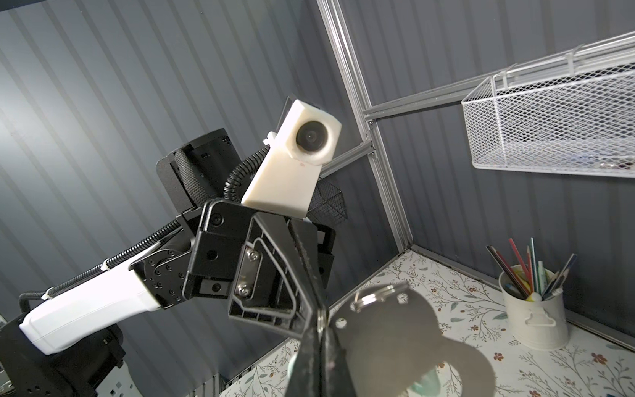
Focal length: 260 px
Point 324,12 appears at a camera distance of 736 millimeters.
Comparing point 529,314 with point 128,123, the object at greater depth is point 128,123.
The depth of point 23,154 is 548 millimeters.
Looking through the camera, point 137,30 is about 592 millimeters away.
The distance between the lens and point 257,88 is 703 millimeters.
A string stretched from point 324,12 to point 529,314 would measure 834 millimeters.
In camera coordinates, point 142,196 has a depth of 637 millimeters.
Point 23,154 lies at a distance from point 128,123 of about 201 millimeters.
